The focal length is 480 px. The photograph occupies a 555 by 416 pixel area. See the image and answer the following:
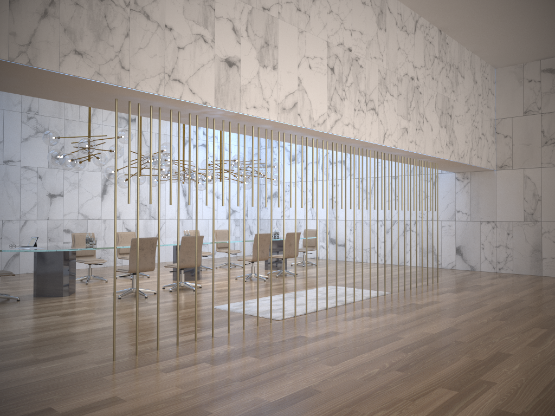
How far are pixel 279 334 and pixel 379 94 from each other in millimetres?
4179

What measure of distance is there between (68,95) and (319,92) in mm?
3187

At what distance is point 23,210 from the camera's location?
1118 centimetres

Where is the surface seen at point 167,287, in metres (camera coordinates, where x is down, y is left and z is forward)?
(1.50, 2.08, 9.11)

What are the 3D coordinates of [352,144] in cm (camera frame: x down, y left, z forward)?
(-101, -119, 769)

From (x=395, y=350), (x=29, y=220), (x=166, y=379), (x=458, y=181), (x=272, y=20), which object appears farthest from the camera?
(x=458, y=181)

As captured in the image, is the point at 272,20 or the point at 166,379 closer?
the point at 166,379

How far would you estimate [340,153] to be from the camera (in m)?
14.8

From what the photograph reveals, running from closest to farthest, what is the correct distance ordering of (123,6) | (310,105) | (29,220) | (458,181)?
(123,6), (310,105), (29,220), (458,181)

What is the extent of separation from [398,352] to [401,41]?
5543 millimetres

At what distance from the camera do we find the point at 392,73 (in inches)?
312

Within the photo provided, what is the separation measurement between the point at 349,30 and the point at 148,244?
15.2 feet

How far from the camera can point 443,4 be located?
8.23 meters

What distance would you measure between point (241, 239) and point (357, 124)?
4.47m

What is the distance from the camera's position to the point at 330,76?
6627 millimetres

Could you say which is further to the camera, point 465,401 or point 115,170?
point 115,170

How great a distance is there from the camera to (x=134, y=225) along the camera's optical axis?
1334 centimetres

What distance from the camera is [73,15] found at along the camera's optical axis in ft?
12.9

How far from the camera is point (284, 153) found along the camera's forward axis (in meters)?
6.30

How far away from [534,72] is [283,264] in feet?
28.4

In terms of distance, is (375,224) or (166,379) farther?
(375,224)

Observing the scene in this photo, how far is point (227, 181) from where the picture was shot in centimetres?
1592

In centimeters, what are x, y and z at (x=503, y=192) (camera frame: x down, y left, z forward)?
(-37, -547, 1163)
